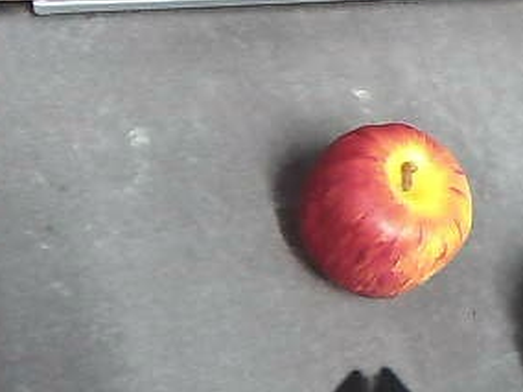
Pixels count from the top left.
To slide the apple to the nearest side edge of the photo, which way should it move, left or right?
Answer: right
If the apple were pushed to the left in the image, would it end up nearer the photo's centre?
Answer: yes
